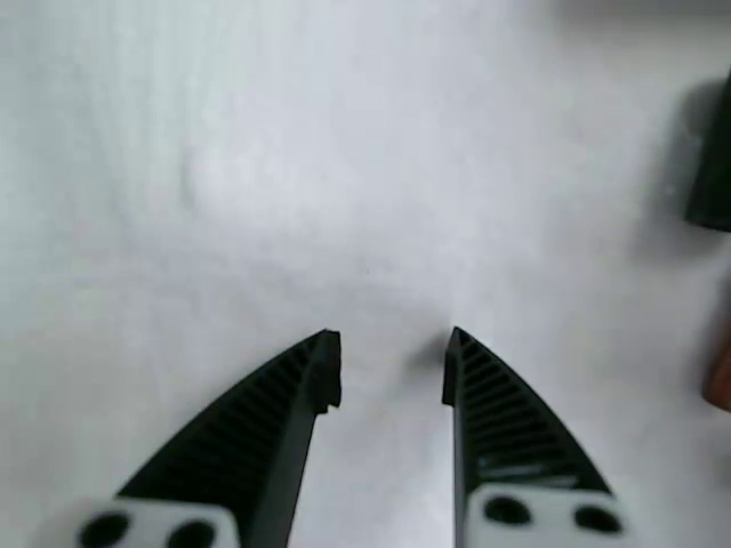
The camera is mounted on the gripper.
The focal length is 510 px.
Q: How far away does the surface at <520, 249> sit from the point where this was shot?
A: 0.134 metres
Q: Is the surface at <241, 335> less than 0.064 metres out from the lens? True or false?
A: false
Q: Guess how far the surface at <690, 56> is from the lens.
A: 0.126 metres
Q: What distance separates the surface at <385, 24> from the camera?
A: 0.134 metres
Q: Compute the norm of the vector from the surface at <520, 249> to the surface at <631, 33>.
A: 0.059 metres
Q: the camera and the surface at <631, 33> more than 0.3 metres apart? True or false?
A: false
